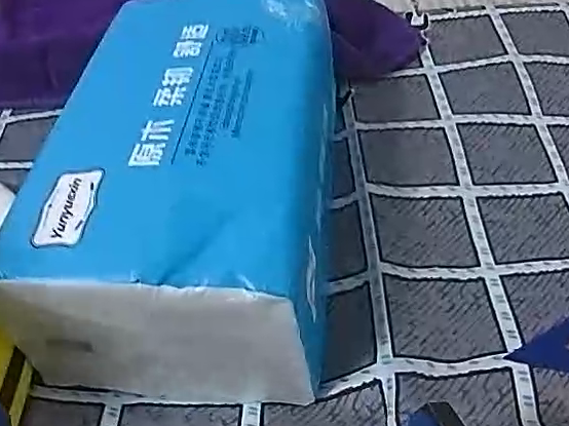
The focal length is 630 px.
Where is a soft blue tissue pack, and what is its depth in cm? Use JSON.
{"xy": [156, 260], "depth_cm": 15.5}
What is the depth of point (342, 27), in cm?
28.0
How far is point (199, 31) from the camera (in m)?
0.222
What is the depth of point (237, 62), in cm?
20.3
